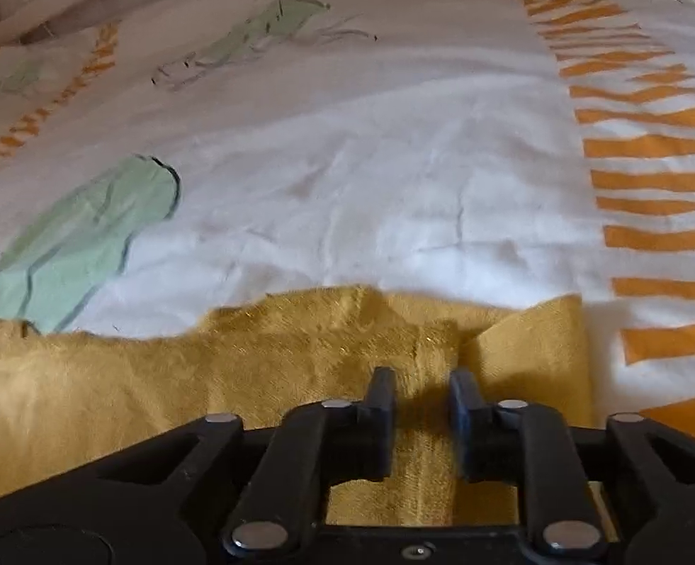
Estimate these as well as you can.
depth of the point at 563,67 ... 0.326 meters
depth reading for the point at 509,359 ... 0.157 meters
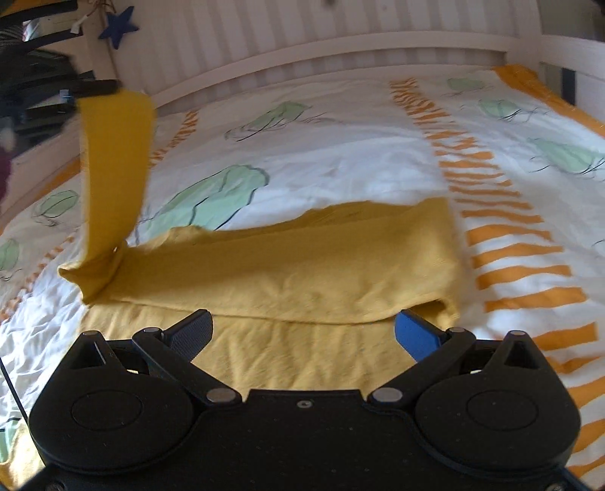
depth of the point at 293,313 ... 0.209 meters
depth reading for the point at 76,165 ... 0.835 meters
